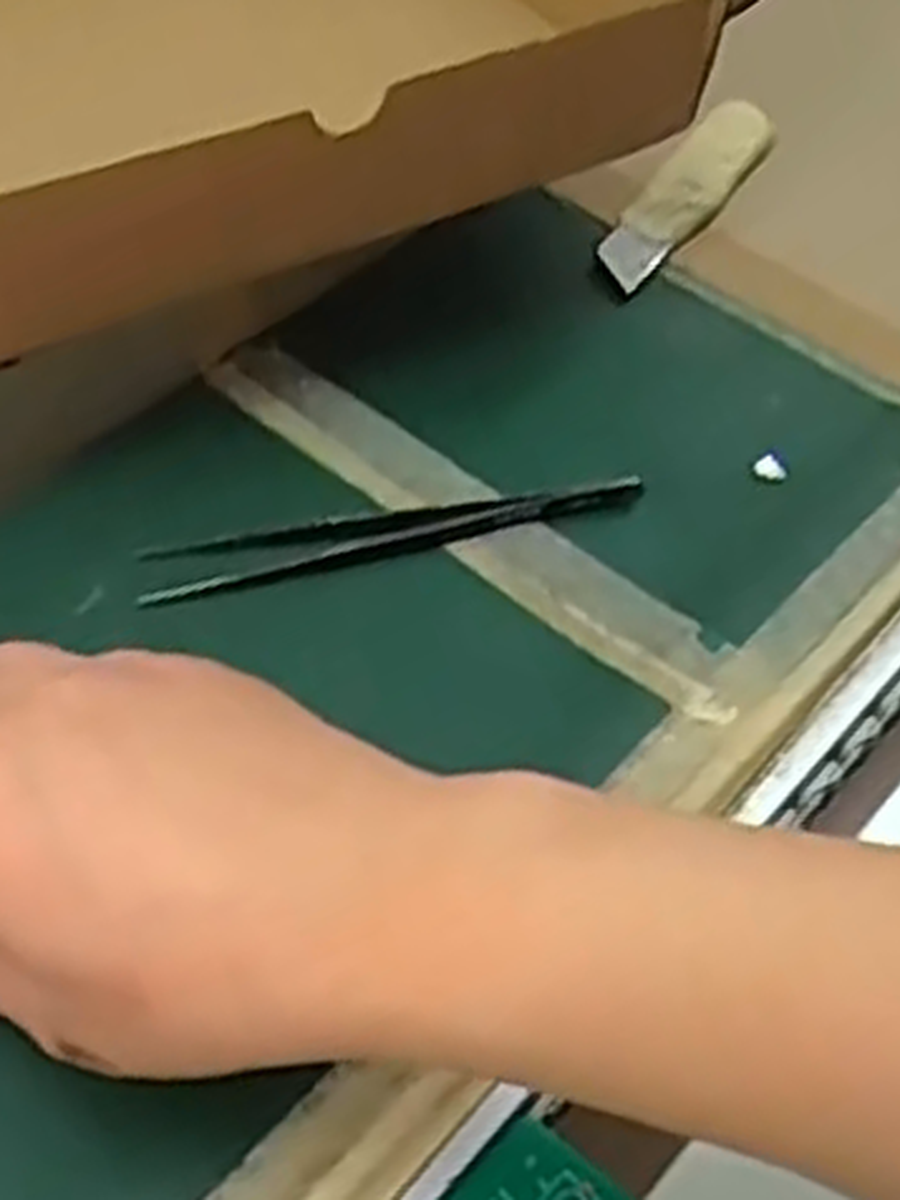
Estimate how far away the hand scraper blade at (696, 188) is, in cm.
49.7
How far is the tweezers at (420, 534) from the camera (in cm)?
40.4
